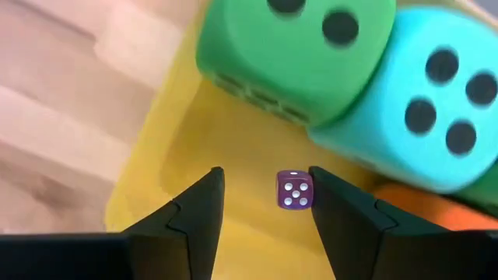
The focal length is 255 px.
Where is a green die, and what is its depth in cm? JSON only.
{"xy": [296, 54], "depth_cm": 10.9}
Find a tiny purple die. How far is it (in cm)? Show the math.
Position in the image: (295, 190)
Opposite edges: (295, 170), (295, 209)
Size in the image = 209 − 170 = 39 px
True size ≈ 1.5 cm
Depth = focal length × true size ÷ size in the image = 255 × 1.5 ÷ 39 = 9.8 cm
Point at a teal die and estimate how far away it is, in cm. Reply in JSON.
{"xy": [420, 110], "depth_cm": 11.8}
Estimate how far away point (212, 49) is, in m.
0.11
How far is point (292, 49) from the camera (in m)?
0.11
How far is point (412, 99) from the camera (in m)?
0.12
